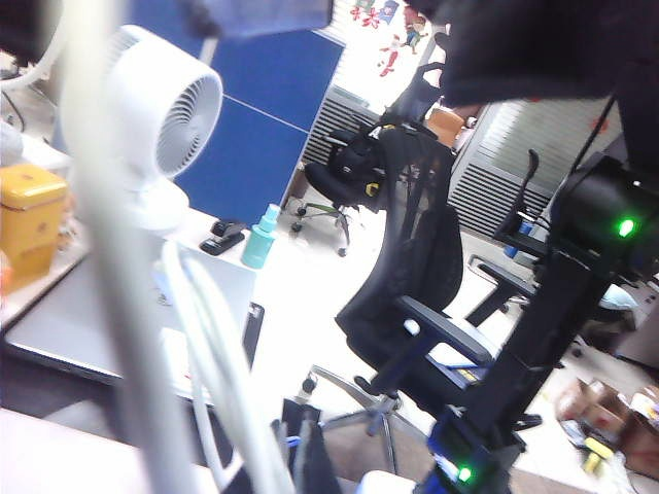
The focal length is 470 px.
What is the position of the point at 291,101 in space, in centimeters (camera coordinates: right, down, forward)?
(-22.5, -71.1, 226.4)

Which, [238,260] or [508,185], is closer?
[238,260]

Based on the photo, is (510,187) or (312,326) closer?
(312,326)

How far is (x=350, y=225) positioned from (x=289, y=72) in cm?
134.9

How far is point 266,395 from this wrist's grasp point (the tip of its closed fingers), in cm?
50.5

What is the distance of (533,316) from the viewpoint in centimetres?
40.2

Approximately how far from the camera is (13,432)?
409 mm

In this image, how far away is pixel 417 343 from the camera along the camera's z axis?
3.734 ft

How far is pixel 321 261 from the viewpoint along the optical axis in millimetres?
2755

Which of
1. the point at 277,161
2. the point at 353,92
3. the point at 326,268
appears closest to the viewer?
the point at 277,161

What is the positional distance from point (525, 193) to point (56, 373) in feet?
12.365

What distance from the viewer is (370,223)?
335.6 cm

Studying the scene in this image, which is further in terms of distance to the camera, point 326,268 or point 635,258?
point 326,268

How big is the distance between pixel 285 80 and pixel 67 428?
2.039 meters

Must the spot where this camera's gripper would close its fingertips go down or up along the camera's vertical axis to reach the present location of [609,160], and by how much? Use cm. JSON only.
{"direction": "up", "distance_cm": 10.5}

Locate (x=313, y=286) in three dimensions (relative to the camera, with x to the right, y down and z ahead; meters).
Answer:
(-0.130, 0.203, 2.452)

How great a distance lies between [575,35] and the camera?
125mm

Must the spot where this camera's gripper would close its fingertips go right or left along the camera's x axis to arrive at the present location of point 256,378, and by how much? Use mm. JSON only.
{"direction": "left", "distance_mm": 94}

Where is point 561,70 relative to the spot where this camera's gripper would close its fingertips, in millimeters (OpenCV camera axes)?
(70, -87, 34)

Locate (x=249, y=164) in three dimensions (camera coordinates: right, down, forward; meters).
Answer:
(-0.449, -0.426, 2.369)

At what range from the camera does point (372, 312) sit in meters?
1.275

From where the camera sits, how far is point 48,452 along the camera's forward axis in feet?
1.335

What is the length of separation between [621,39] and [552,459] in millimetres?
2272

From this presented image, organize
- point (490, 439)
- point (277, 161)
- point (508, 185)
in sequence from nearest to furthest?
1. point (490, 439)
2. point (277, 161)
3. point (508, 185)

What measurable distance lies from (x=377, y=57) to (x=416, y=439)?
2387mm

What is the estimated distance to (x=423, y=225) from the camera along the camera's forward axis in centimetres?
130.6

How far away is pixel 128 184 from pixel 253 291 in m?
0.279
